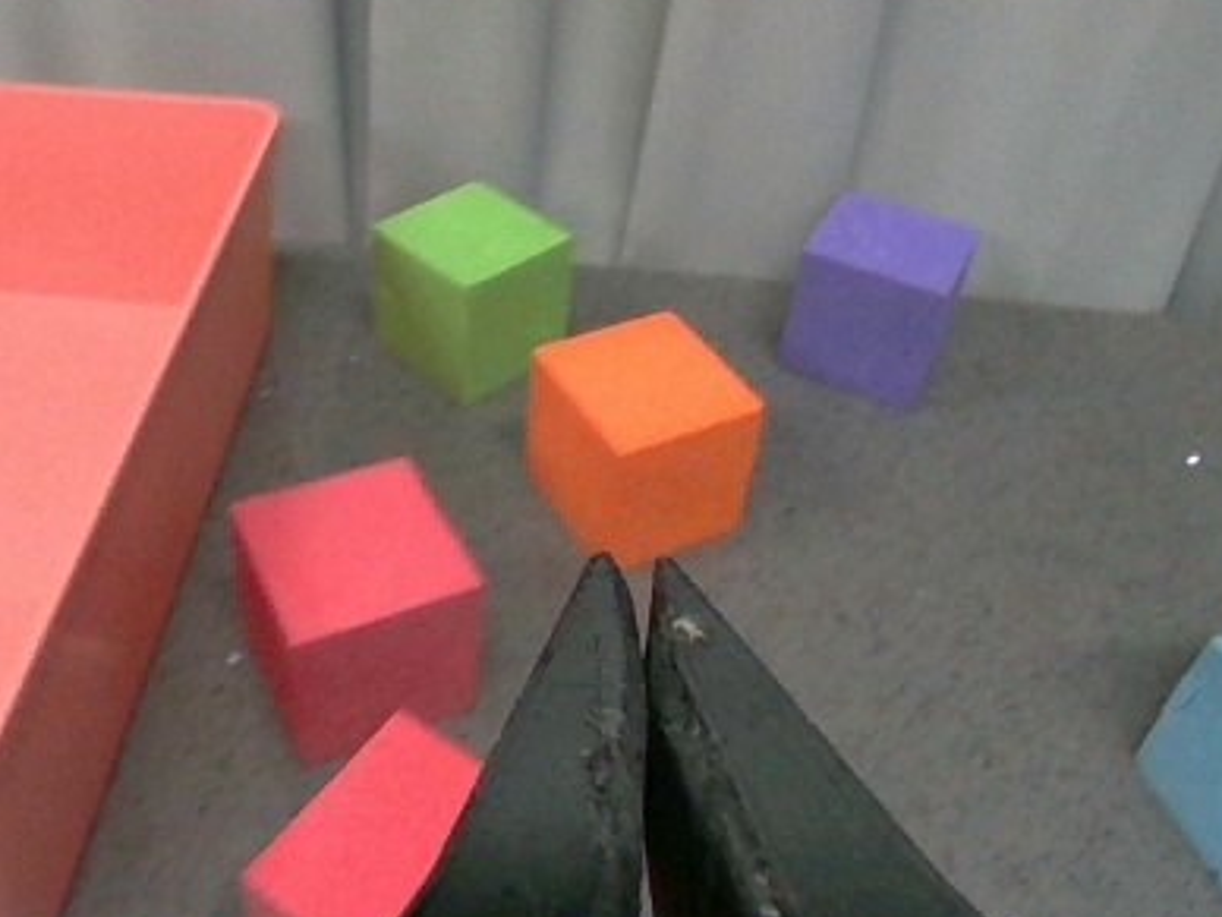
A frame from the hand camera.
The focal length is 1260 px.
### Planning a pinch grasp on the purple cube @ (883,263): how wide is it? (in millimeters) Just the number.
62

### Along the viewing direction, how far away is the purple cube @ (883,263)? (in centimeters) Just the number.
51.4

